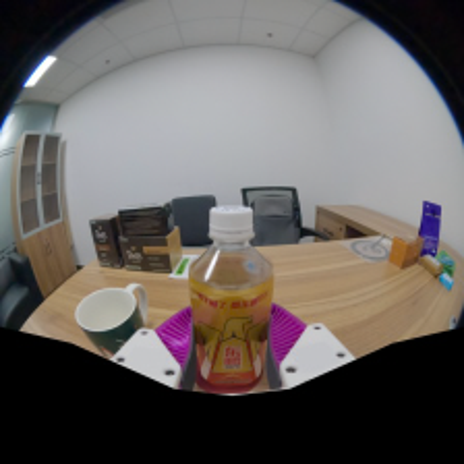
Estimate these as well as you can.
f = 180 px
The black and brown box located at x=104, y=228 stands 14.7 cm high.
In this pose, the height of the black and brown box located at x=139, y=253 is 9.0 cm.
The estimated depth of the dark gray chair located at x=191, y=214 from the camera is 133.2 cm.
